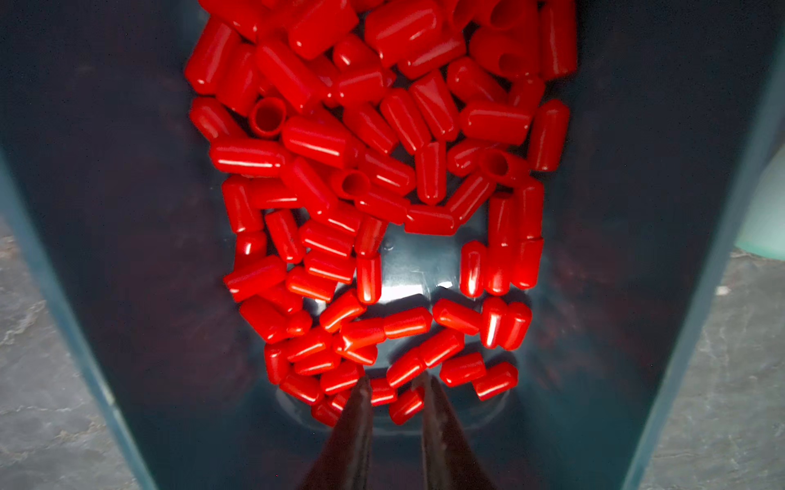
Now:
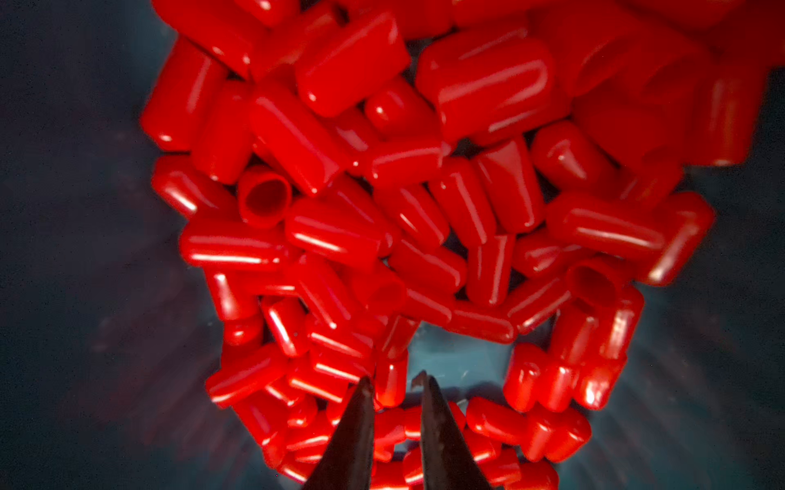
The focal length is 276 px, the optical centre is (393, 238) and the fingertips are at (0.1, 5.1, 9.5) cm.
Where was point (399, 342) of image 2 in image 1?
[372, 241]
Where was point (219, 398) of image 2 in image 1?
[234, 290]
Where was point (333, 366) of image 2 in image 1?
[322, 268]
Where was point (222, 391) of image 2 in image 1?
[237, 285]
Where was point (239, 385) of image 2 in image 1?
[250, 281]
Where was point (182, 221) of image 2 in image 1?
[209, 145]
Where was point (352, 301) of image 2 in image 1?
[333, 196]
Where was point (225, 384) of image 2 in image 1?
[239, 280]
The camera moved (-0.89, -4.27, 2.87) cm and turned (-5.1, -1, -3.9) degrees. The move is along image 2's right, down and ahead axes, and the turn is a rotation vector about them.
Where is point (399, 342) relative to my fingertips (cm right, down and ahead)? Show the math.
Same point in image 1: (372, 241)
Lens distortion: small
Without the rotation = (372, 241) rotated by (5.1, 1, 3.9) degrees = (377, 215)
Disparity in y = 215 - 342 = -127 px
Pixels from centre = 215 - 238 = -23 px
Depth = (focal length * move down - pixels from centre * move ahead) / disparity = (276 * (-4.27) - (-23) * 2.87) / (-127) = (-1178.52 - (-66.01)) / (-127) = -1112.51 / (-127) = 8.8 cm
Right of the camera ≈ 0.2 cm
Down from the camera ≈ 3.1 cm
From the fingertips = (right, down, depth) - fingertips = (0.2, 3.1, 8.8) - (0.1, 5.1, 9.5) = (0.1, -2.0, -0.7) cm
Between the fingers? no
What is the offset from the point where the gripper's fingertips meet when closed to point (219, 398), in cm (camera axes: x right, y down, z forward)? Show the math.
Same point in image 1: (234, 290)
Lens distortion: small
Without the rotation = (234, 290) rotated by (5.1, 1, 3.9) degrees = (240, 254)
Disparity in y = 254 - 398 = -144 px
Pixels from centre = 254 - 238 = 16 px
Depth = (focal length * move down - pixels from centre * move ahead) / disparity = (276 * (-4.27) - 16 * 2.87) / (-144) = (-1178.52 - 45.92) / (-144) = -1224.44 / (-144) = 8.5 cm
Right of the camera ≈ -5.4 cm
Down from the camera ≈ 4.6 cm
From the fingertips = (right, down, depth) - fingertips = (-5.4, 4.6, 8.5) - (0.1, 5.1, 9.5) = (-5.5, -0.5, -1.0) cm
Between the fingers? no
